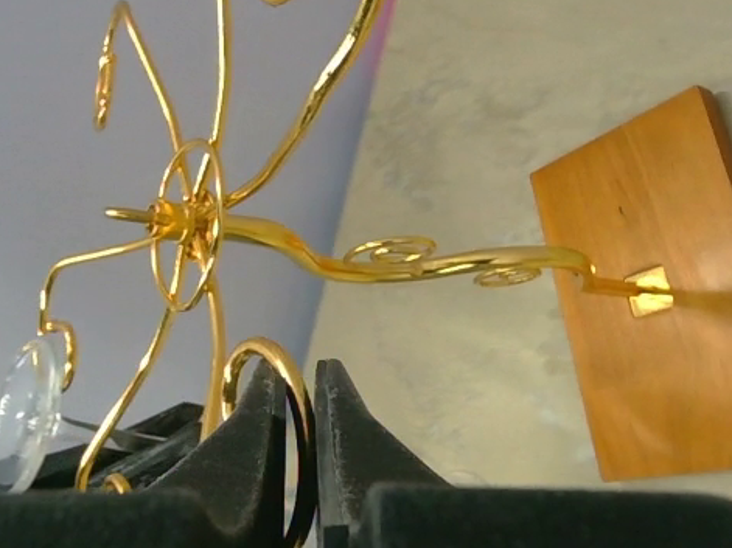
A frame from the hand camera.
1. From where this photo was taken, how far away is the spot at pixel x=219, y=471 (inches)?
3.2 in.
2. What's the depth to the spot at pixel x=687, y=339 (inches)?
15.6 in.
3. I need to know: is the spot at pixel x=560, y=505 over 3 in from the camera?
No.
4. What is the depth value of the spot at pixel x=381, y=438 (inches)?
3.8 in.
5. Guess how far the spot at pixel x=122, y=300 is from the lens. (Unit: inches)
24.1 in.
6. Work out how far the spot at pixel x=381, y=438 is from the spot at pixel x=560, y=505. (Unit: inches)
2.5 in.
